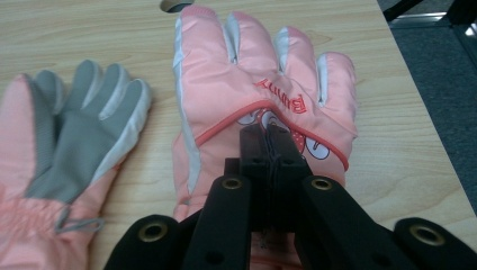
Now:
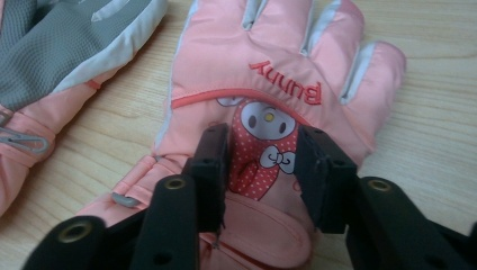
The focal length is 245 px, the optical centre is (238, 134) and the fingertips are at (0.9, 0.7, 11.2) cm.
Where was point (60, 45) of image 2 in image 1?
[88, 144]
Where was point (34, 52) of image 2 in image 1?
[71, 155]
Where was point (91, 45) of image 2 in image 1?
[109, 138]
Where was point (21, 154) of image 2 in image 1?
[84, 236]
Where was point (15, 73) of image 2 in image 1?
[64, 176]
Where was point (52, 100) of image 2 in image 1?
[94, 188]
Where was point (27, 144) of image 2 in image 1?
[89, 226]
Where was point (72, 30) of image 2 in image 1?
[92, 131]
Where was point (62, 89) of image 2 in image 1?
[99, 177]
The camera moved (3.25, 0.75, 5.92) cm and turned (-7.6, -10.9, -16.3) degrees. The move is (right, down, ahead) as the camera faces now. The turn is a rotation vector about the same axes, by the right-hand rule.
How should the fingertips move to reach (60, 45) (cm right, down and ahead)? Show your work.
Same point in image 1: (88, 144)
Lens distortion: small
Without the rotation = (88, 144) rotated by (7.6, 10.9, 16.3) degrees = (151, 79)
Shift in x = 151 - 60 = 91 px
Pixels from centre = 151 - 238 = -87 px
Depth = (focal length * move right - pixels from centre * move ahead) / shift = (245 * 3.25 - (-87) * 5.92) / 91 = (796.25 - (-515.04)) / 91 = 1311.29 / 91 = 14.4 cm
Right of the camera ~ -10.6 cm
Down from the camera ~ -5.3 cm
Offset = (right, down, depth) - fingertips = (-10.6, -5.3, 14.4) - (0.9, 0.7, 11.2) = (-11.5, -6.0, 3.2) cm
Between the fingers? no
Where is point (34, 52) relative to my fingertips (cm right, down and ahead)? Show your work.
Same point in image 1: (71, 155)
Lens distortion: small
Without the rotation = (71, 155) rotated by (7.6, 10.9, 16.3) degrees = (136, 85)
Shift in x = 136 - 34 = 102 px
Pixels from centre = 136 - 238 = -102 px
Depth = (focal length * move right - pixels from centre * move ahead) / shift = (245 * 3.25 - (-102) * 5.92) / 102 = (796.25 - (-603.84)) / 102 = 1400.09 / 102 = 13.7 cm
Right of the camera = (x - centre x) * depth / focal length = (34 - 238) * 13.7 / 245 = -11.4 cm
Down from the camera = (y - centre y) * depth / focal length = (52 - 134) * 13.7 / 245 = -4.6 cm
Offset = (right, down, depth) - fingertips = (-11.4, -4.6, 13.7) - (0.9, 0.7, 11.2) = (-12.3, -5.3, 2.5) cm
Between the fingers? no
